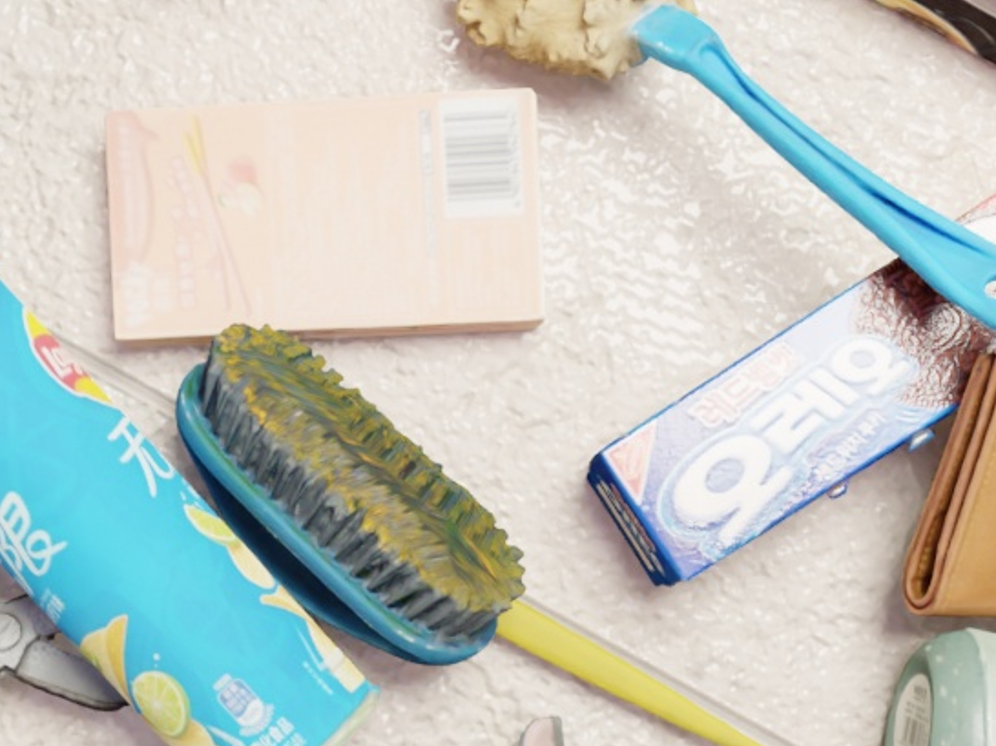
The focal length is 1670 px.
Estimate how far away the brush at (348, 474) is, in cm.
59.3
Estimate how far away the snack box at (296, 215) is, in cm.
61.1
